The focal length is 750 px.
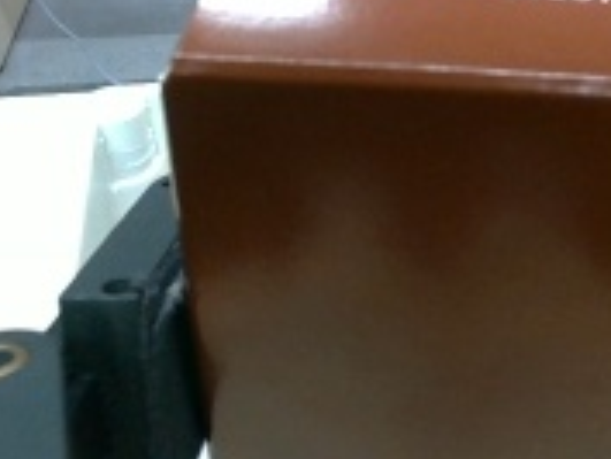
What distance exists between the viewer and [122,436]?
0.249ft

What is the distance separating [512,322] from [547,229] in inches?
0.44

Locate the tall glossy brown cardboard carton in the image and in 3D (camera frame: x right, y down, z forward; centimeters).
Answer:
[519,264], at (1.8, 0.3, 6.2)

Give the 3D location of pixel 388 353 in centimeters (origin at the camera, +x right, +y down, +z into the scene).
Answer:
(0.8, 1.1, 7.1)

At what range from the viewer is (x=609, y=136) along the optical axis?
0.174 feet

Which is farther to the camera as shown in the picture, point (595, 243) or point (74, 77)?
point (74, 77)

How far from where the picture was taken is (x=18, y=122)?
37.4cm

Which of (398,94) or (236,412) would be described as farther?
(236,412)

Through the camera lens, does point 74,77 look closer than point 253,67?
No

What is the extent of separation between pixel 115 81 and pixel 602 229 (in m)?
1.624

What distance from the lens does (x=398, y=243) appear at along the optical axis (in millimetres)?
62

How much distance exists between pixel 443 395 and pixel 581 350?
0.014 meters

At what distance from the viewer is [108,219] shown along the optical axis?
0.231 m

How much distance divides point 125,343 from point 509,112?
0.041m

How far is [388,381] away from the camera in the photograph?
74 millimetres

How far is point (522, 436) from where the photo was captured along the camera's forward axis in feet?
0.256

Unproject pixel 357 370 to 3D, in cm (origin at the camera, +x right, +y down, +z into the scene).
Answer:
(0.5, 1.3, 7.3)

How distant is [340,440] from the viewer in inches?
3.18
